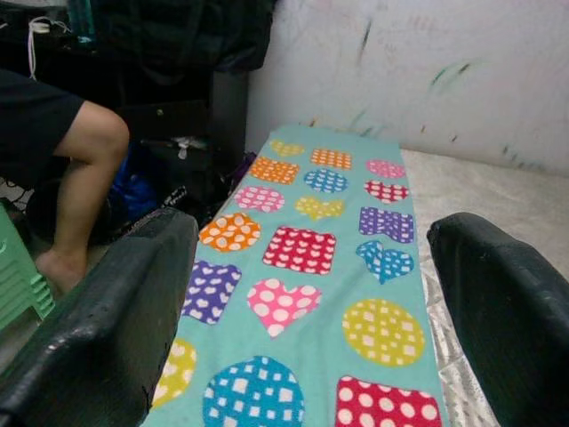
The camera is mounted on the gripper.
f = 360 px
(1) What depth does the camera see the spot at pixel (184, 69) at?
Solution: 40.6 inches.
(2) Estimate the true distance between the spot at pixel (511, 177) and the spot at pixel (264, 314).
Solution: 43.8 inches.
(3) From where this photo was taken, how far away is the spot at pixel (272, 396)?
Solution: 18.5 inches.
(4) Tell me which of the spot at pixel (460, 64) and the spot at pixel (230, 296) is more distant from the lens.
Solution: The spot at pixel (460, 64).
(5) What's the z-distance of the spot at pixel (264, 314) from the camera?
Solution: 23.2 inches.
